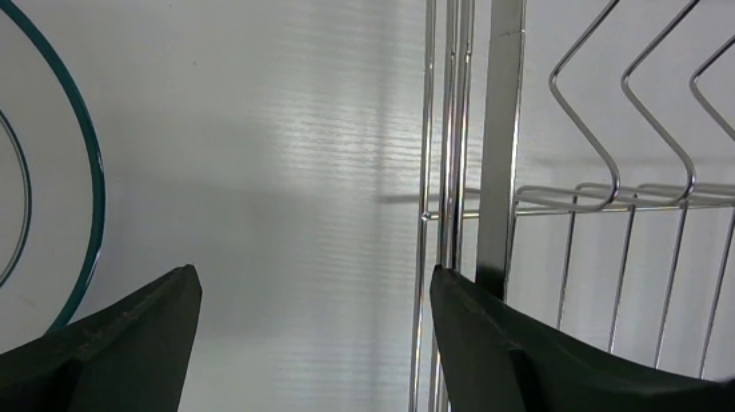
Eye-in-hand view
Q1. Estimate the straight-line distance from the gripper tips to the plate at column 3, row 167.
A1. 13.4cm.

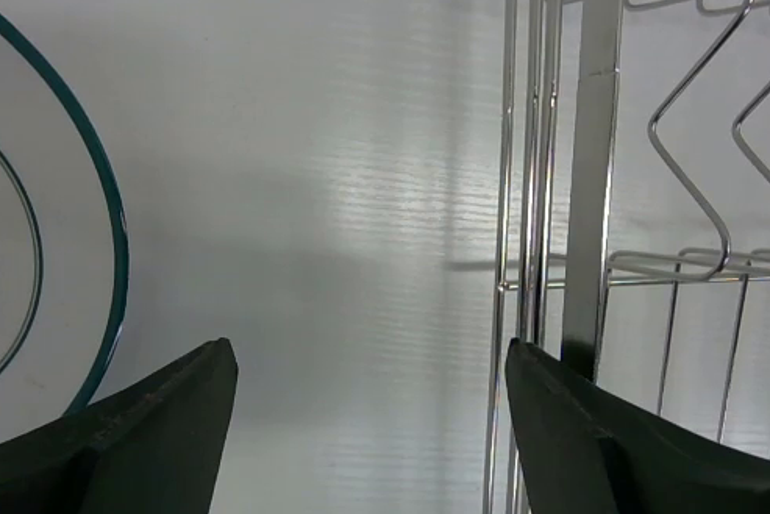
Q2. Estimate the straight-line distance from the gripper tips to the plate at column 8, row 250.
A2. 13.2cm.

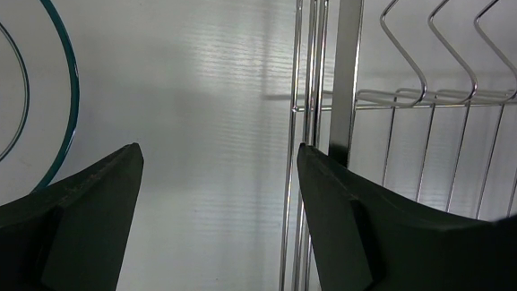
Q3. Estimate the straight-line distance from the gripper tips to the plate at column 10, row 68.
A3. 13.4cm.

